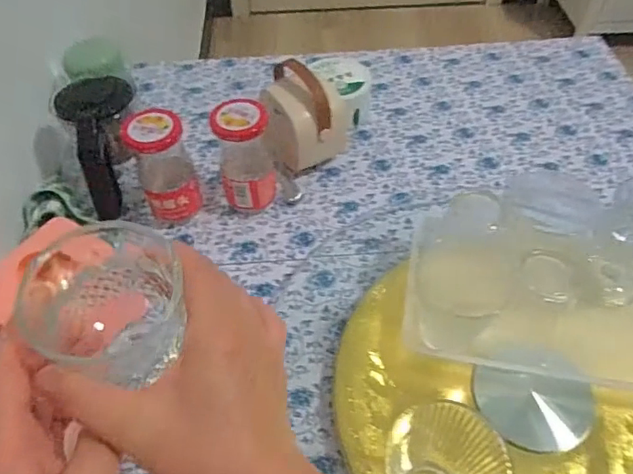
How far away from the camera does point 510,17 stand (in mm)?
2108

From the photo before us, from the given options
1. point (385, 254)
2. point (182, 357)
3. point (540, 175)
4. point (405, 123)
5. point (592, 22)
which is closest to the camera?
point (182, 357)

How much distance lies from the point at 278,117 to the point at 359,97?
0.442 feet

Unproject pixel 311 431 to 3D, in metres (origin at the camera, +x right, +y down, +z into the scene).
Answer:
(-0.004, 0.166, 0.443)

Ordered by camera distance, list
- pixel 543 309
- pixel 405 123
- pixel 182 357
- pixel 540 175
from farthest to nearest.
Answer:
1. pixel 405 123
2. pixel 540 175
3. pixel 543 309
4. pixel 182 357

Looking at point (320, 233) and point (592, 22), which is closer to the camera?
point (320, 233)

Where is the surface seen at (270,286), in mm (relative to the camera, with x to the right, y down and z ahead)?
(-48, 51, 534)

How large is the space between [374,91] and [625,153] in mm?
340

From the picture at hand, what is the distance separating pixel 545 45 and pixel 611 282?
1.594 feet

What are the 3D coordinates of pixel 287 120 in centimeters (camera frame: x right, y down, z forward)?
(-3.3, -13.2, 58.7)

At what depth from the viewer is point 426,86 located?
759mm

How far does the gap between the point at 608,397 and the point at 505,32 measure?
2025 mm

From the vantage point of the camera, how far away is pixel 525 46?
0.83m

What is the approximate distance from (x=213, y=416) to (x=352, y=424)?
23.4 cm

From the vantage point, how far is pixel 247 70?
78.0 centimetres

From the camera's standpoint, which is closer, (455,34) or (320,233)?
(320,233)

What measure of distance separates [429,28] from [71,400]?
85.43 inches

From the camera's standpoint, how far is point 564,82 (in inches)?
30.03

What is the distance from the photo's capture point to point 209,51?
1.92 m

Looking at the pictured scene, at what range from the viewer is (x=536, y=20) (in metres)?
2.09

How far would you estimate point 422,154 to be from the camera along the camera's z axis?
0.67 meters

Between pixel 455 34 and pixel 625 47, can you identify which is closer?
pixel 625 47

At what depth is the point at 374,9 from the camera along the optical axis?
2.05 meters
